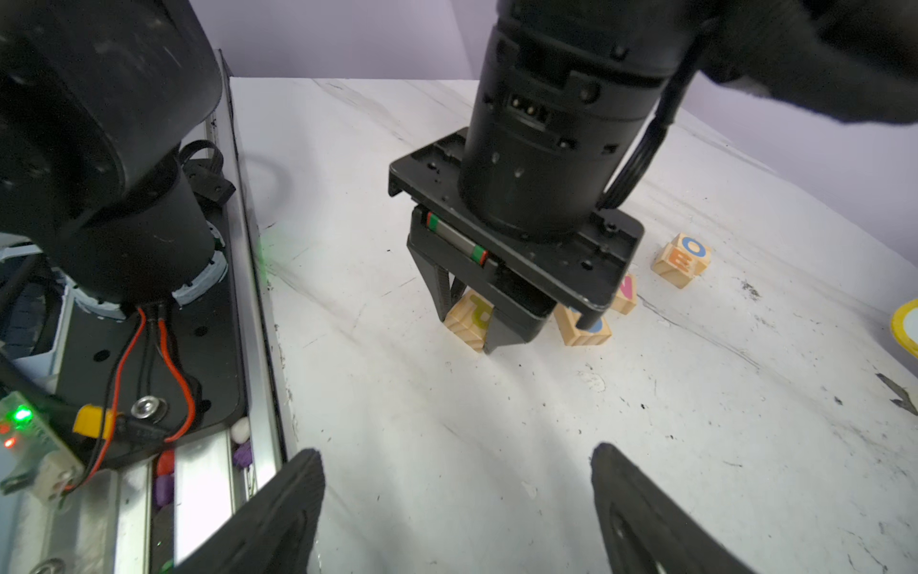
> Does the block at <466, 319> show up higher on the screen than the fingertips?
yes
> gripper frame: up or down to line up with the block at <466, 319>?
down
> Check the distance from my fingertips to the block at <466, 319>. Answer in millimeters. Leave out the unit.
111
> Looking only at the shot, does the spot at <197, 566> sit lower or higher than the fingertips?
lower
